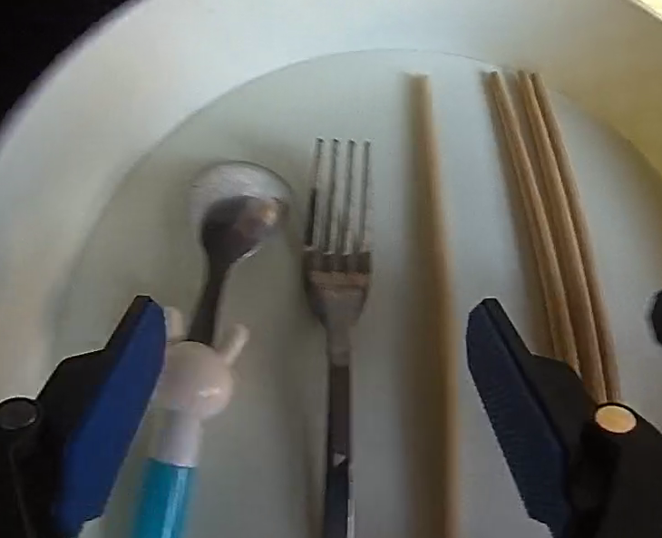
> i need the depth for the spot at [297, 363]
16.9 cm
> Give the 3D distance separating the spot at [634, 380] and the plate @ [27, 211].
20.6 cm
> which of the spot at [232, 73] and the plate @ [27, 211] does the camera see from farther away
The spot at [232, 73]
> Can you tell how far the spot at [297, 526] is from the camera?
15.2 cm
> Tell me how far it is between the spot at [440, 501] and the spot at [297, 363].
6.2 cm
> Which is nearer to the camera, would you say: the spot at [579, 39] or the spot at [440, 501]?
The spot at [440, 501]
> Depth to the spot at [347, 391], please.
16.5 cm
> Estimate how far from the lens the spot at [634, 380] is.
18.0 cm
